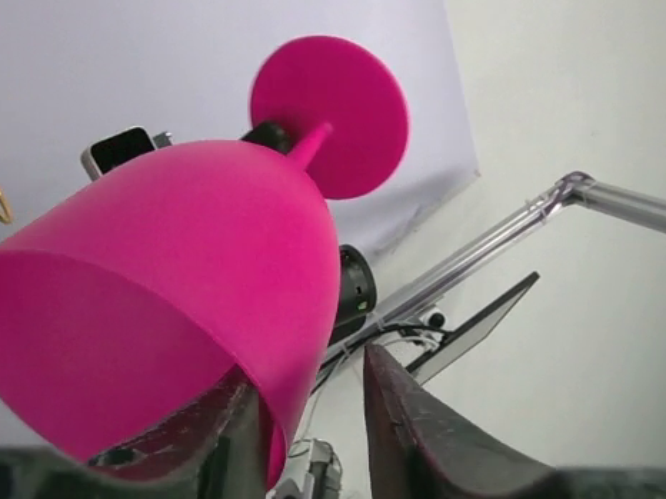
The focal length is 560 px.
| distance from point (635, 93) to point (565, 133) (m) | 0.184 |
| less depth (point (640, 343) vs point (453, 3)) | point (453, 3) |
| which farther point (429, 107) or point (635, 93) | point (635, 93) |
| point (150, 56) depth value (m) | 0.611 |
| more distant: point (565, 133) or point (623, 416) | point (623, 416) |
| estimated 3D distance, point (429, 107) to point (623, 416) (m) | 1.175 |
